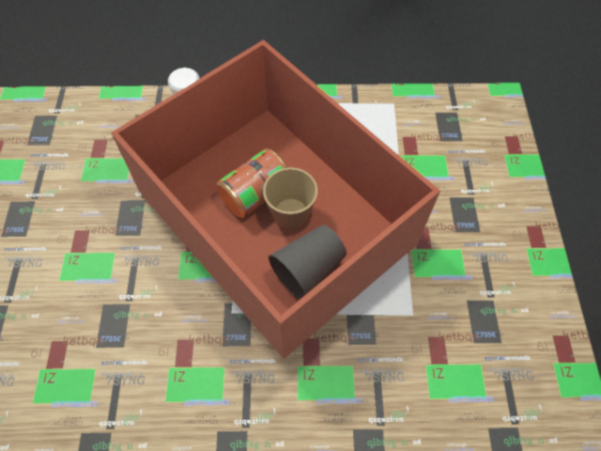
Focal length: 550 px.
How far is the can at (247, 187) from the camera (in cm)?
94.0
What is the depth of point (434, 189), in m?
0.781
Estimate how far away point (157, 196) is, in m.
0.848
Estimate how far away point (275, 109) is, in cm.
103.4
